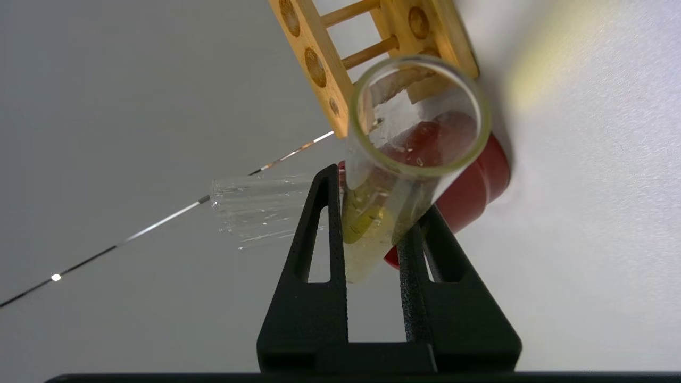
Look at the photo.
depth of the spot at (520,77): 7.3 inches.
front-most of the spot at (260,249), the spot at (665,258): The spot at (665,258).
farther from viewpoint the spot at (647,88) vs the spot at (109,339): The spot at (109,339).
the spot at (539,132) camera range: 7.6 inches.
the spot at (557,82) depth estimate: 6.6 inches.
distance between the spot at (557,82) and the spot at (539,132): 1.3 inches.
